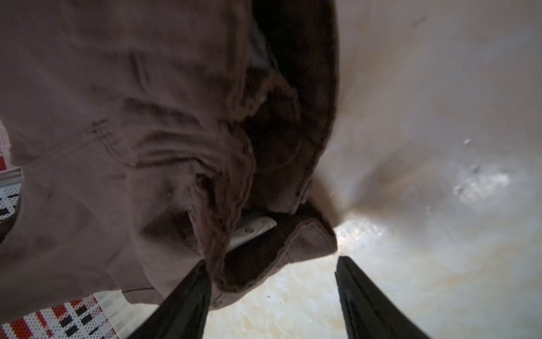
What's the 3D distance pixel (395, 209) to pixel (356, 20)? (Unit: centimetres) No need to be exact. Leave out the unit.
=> 9
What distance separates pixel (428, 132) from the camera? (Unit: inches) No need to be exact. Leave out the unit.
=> 4
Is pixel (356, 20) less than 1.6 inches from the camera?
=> no
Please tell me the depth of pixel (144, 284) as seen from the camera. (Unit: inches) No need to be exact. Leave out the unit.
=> 10
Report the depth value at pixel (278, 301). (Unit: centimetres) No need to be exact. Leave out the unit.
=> 17
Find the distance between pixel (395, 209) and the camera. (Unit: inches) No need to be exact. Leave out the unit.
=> 4
